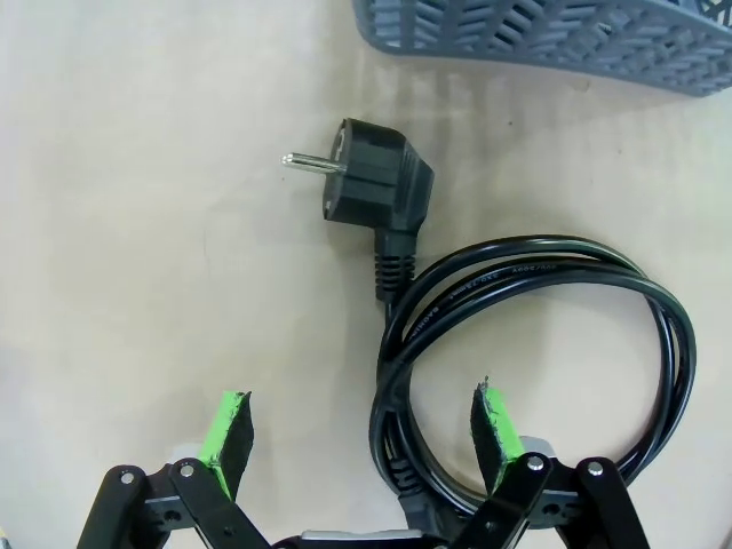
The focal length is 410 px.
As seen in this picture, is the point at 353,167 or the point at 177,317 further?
the point at 177,317

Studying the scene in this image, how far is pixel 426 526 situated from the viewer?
149mm

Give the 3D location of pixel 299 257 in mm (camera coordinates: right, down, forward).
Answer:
(-28, -11, 168)

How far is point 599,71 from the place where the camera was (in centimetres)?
15.1

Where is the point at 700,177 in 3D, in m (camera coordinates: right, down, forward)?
(0.174, -0.055, 0.160)

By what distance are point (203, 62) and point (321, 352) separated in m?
0.142

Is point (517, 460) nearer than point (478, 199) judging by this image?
Yes

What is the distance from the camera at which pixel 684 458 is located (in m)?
0.175

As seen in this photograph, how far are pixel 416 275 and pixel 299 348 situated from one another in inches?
2.29

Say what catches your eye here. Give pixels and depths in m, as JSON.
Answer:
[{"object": "coil", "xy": [549, 332], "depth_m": 0.169}]

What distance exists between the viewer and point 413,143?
0.532 ft

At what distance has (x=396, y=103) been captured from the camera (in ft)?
0.528

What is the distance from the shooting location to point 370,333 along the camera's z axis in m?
0.171

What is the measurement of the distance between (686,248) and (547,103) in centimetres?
10.3

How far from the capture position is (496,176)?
0.163 metres

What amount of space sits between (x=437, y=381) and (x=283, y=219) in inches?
3.72

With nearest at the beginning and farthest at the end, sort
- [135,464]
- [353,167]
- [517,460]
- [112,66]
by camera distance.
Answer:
[517,460]
[353,167]
[112,66]
[135,464]

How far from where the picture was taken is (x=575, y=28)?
11.5 cm
